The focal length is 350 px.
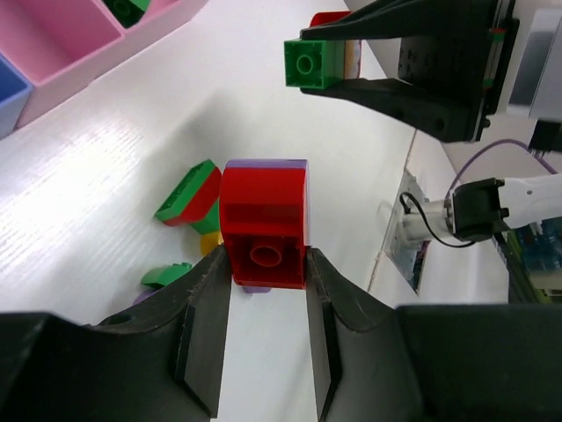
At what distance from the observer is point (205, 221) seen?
309mm

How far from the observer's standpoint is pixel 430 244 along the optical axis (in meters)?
0.683

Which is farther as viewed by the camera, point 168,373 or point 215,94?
point 215,94

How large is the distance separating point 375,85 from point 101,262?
0.796 feet

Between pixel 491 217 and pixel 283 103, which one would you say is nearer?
pixel 283 103

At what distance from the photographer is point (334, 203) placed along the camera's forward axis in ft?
1.604

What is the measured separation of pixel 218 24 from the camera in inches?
15.57

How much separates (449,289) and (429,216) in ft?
0.761

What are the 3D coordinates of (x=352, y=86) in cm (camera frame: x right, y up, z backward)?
(5.1, 8.8, -24.3)

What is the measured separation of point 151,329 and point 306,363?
0.369 metres

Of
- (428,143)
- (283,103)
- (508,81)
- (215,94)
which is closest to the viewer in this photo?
(508,81)

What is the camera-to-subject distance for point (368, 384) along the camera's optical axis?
54 millimetres

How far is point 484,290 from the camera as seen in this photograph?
860 millimetres

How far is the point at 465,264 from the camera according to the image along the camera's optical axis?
31.57 inches

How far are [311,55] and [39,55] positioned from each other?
0.671ft

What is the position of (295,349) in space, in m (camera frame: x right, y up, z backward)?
(0.016, -0.155, -0.386)

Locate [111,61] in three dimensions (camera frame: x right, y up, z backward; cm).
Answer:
(-13.4, 11.8, -27.2)

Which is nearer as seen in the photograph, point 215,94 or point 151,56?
point 151,56

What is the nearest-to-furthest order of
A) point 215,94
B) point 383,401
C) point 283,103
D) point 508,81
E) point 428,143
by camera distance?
point 383,401
point 508,81
point 215,94
point 283,103
point 428,143

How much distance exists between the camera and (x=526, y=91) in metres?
0.169

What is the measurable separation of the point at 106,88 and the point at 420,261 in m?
0.571

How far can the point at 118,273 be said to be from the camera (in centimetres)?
27.2

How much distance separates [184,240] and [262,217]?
8.14 inches
